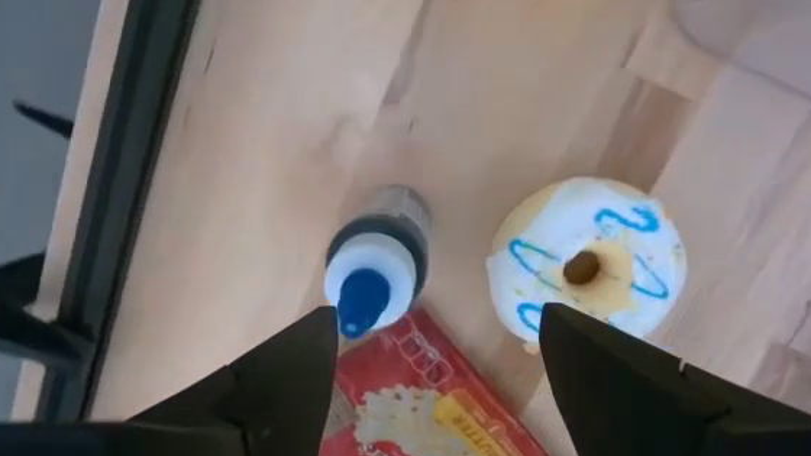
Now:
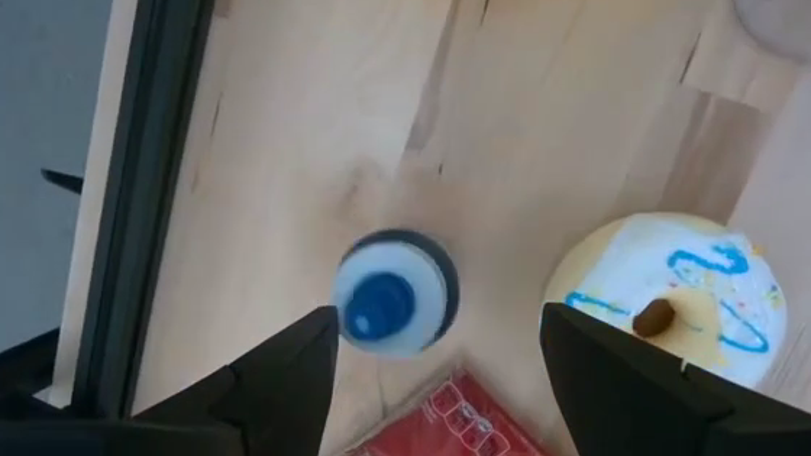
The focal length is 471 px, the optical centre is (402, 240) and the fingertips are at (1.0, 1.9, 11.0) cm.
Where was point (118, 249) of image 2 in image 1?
[106, 191]
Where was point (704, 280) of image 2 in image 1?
[622, 235]
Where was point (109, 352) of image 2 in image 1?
[95, 275]
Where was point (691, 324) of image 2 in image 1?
[611, 274]
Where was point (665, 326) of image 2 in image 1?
[591, 276]
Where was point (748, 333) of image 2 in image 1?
[653, 282]
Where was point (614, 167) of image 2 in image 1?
[560, 136]
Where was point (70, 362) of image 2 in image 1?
[56, 282]
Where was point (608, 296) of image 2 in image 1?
[545, 244]
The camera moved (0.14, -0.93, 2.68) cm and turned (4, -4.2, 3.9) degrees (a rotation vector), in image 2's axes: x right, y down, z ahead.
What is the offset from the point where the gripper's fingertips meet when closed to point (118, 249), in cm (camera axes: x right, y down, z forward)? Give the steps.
In image 1: (106, 191)
Lens distortion: small
With the camera's turn undone = (106, 191) rotated by (-4, 4.2, -3.9) degrees = (152, 244)
Disparity in x = 152 − 118 = 34 px
Pixels from centre = 152 − 402 = -250 px
Depth = (focal length × move right − pixels from centre × move ahead) ÷ disparity = (471 × 0.14 − (-250) × 2.68) ÷ 34 = (65.94 − (-670)) ÷ 34 = 735.94 ÷ 34 = 21.6 cm
Right of the camera ≈ -13.2 cm
Down from the camera ≈ 0.4 cm
From the fingertips = (right, down, depth) − fingertips = (-13.2, 0.4, 21.6) − (1.0, 1.9, 11.0) = (-14.2, -1.5, 10.6) cm
Would the fingertips close on that exact spot? no
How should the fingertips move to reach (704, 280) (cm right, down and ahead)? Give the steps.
In image 1: (622, 235)
Lens distortion: small
With the camera's turn undone = (622, 235) rotated by (-4, 4.2, -3.9) degrees = (666, 252)
Disparity in x = 666 − 704 = -38 px
Pixels from centre = 666 − 402 = 264 px
Depth = (focal length × move right − pixels from centre × move ahead) ÷ disparity = (471 × 0.14 − 264 × 2.68) ÷ (-38) = (65.94 − 707.52) ÷ (-38) = -641.58 ÷ (-38) = 16.9 cm
Right of the camera ≈ 11.0 cm
Down from the camera ≈ 1.4 cm
From the fingertips = (right, down, depth) − fingertips = (11.0, 1.4, 16.9) − (1.0, 1.9, 11.0) = (10.0, -0.5, 5.9) cm
Would the fingertips close on that exact spot? no
